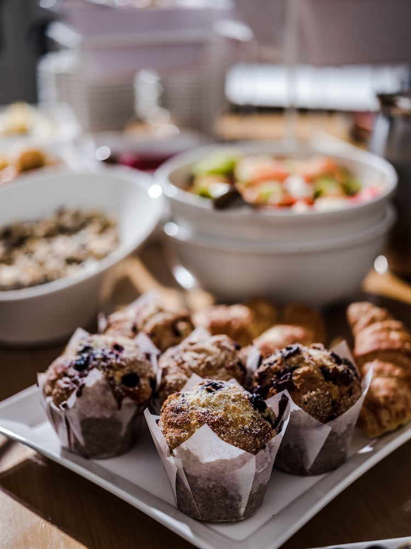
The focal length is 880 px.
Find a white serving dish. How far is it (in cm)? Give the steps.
Position in the image: (278, 218)
Endpoints: (168, 200), (393, 190)
Size in pixels = sqrt((393 - 168)^2 + (200 - 190)^2) = 225 px
True size ≈ 19.8 cm
Depth = focal length * true size / size in pixels = 880 * 19.8 / 225 = 77.4 cm
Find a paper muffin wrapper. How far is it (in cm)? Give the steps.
Position in the image: (216, 470)
Endpoints: (161, 460), (269, 478)
Size in pixels = sqrt((269 - 161)^2 + (478 - 460)^2) = 109 px
True size ≈ 6.6 cm
Depth = focal length * true size / size in pixels = 880 * 6.6 / 109 = 53.3 cm
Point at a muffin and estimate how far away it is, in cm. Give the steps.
Position in the image: (217, 448)
Endpoints: (204, 379), (231, 520)
Size in pixels = sqrt((231 - 204)^2 + (520 - 379)^2) = 144 px
True size ≈ 8.7 cm
Depth = focal length * true size / size in pixels = 880 * 8.7 / 144 = 53.2 cm
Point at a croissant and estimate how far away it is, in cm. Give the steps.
Position in the image: (292, 329)
Endpoints: (255, 345), (321, 317)
Size in pixels = sqrt((321 - 255)^2 + (345 - 317)^2) = 72 px
True size ≈ 5.8 cm
Depth = focal length * true size / size in pixels = 880 * 5.8 / 72 = 70.9 cm
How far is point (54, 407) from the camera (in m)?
0.585
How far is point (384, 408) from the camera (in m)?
0.607
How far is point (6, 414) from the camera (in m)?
0.625
